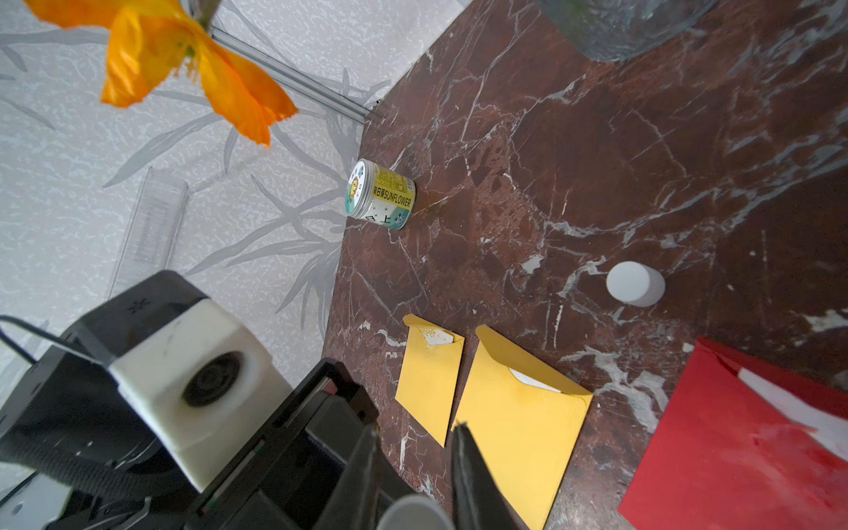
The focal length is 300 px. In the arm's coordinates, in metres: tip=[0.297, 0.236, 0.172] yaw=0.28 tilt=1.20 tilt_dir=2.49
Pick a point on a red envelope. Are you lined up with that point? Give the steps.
Red envelope: at (734, 468)
Spot straight below the gripper: (646, 420)
Error right in the image: about 0.034 m
Error up in the image: about -0.017 m
Image right, in the arm's axes = (cos(yaw), sin(yaw)) = (cos(0.28), sin(0.28)) = (0.961, 0.276)
Image up, in the arm's axes = (-sin(yaw), cos(yaw)) = (-0.276, 0.961)
Move = error right * image right + error up * image up = 0.034 * (0.961, 0.276) + (-0.017) * (-0.276, 0.961) = (0.037, -0.007) m
Target = tip + move = (0.297, 0.236) + (0.037, -0.007) = (0.334, 0.229) m
Length of the move = sqrt(0.037^2 + (-0.007)^2) = 0.038 m
Lined up (within 0.02 m)? 0.038 >= 0.02, so no
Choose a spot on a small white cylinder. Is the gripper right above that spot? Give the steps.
Small white cylinder: at (634, 282)
Spot straight below the gripper: (646, 420)
Error right in the image: about 0.019 m (measured in the arm's xy plane; from this camera angle, the point appears left of the landing spot)
Error up in the image: about 0.071 m
Image right, in the arm's axes = (cos(yaw), sin(yaw)) = (cos(0.28), sin(0.28)) = (0.961, 0.276)
Image up, in the arm's axes = (-sin(yaw), cos(yaw)) = (-0.276, 0.961)
Move = error right * image right + error up * image up = 0.019 * (0.961, 0.276) + 0.071 * (-0.276, 0.961) = (-0.001, 0.073) m
Target = tip + move = (0.297, 0.236) + (-0.001, 0.073) = (0.296, 0.309) m
Length of the move = sqrt((-0.001)^2 + 0.073^2) = 0.073 m
Lined up (within 0.02 m)? 0.073 >= 0.02, so no
